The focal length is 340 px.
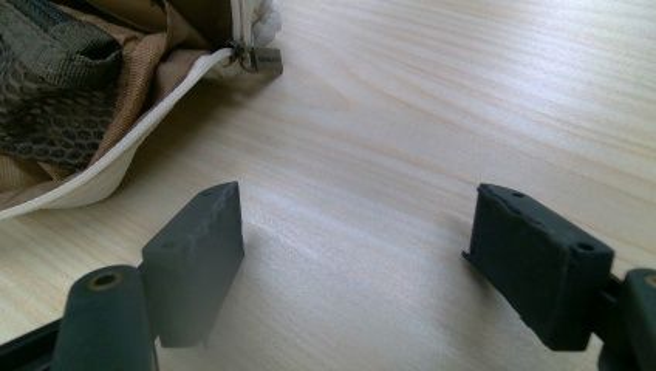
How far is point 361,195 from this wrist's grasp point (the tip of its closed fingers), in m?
0.01

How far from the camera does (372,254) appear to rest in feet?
0.37

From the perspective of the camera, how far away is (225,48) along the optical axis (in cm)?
12.1

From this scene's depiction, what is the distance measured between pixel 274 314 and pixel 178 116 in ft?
0.30

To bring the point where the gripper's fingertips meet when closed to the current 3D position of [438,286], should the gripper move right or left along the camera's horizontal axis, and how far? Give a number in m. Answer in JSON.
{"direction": "right", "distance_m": 0.027}

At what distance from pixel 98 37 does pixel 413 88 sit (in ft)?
0.39

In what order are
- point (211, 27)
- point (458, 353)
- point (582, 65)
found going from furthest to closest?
point (582, 65)
point (211, 27)
point (458, 353)

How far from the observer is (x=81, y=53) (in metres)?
0.09

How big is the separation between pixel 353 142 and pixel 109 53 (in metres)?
0.09

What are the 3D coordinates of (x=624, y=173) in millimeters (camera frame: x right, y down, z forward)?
(114, -4, 128)

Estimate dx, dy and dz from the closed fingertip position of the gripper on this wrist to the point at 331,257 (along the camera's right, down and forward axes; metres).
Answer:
(-0.007, 0.018, 0.000)

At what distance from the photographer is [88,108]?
10.2 cm

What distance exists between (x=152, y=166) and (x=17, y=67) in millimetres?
51

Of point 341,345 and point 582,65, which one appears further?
point 582,65

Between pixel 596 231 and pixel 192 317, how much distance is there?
0.430 ft

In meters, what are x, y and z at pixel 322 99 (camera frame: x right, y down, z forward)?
(-0.002, -0.037, 0.147)

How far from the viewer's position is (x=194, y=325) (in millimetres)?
65

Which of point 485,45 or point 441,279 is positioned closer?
point 441,279

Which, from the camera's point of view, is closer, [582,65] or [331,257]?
[331,257]

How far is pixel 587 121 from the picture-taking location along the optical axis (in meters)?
0.14

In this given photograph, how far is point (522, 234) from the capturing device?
7.4 centimetres

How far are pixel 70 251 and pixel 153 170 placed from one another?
39mm

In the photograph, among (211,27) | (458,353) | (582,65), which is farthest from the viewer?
(582,65)

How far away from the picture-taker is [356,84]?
152mm

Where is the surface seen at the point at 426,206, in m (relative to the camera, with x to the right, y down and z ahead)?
(0.036, 0.008, 0.121)

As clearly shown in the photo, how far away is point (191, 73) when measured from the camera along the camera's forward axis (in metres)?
0.11

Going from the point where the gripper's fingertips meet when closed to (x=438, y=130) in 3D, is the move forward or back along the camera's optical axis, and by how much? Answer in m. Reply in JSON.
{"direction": "forward", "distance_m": 0.026}
